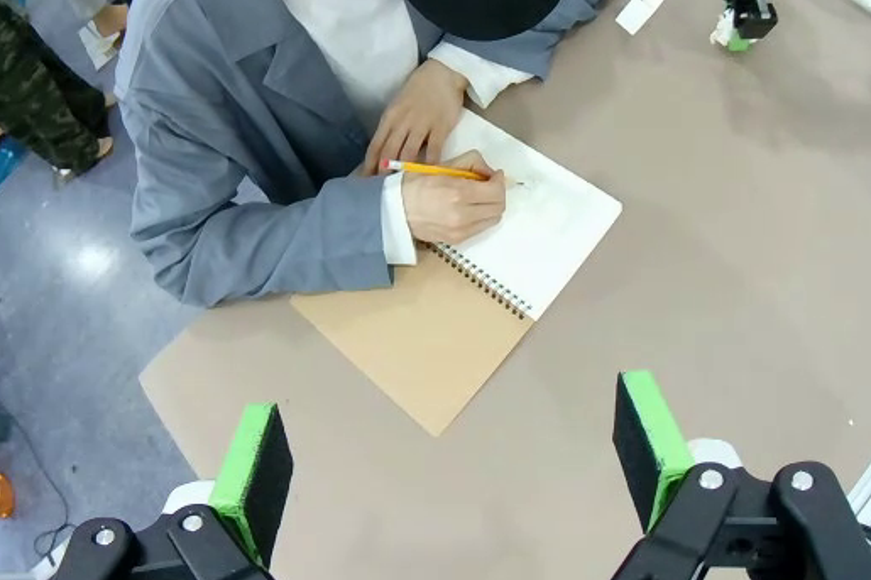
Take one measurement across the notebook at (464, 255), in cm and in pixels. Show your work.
Real size: about 27.7 cm
Opposite edges: (362, 371), (549, 161)
Apparent size = sqrt((549 - 362)^2 + (371 - 161)^2) = 281 px
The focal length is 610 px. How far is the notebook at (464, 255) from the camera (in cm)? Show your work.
Depth = focal length * real size / apparent size = 610 * 27.7 / 281 = 60.1 cm
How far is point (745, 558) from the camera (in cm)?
8.1
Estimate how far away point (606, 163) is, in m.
0.587
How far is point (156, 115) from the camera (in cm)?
52.1
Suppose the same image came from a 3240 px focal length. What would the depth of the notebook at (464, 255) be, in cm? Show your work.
Depth = focal length * real size / apparent size = 3240 * 27.7 / 281 = 319.4 cm
